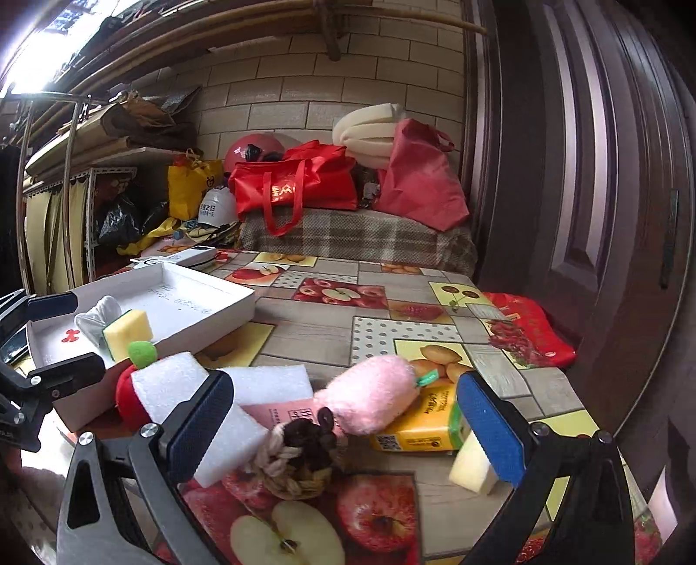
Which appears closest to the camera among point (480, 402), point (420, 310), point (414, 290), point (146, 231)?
point (480, 402)

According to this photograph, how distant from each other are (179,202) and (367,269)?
790mm

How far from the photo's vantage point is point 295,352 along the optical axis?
306 mm

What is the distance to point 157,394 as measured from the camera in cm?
12.9

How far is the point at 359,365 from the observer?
0.652 feet

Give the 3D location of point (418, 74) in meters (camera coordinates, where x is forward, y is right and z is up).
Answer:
(0.858, 0.328, 0.977)

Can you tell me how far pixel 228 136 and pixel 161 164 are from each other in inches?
14.52

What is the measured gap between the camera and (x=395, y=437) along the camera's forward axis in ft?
0.548

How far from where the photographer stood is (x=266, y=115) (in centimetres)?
96.7

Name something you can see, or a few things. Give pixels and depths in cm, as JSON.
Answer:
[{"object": "yellow pack", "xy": [422, 422], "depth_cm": 16.4}]

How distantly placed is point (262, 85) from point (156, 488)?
4.509 ft

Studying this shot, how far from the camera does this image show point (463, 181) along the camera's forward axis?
83.9 centimetres

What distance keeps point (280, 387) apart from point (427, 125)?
90.3 centimetres

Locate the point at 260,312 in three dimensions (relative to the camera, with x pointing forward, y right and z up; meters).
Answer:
(0.389, -0.126, -0.027)

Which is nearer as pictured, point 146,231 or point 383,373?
point 383,373

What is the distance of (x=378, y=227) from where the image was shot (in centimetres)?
76.5

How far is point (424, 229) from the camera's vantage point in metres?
0.726
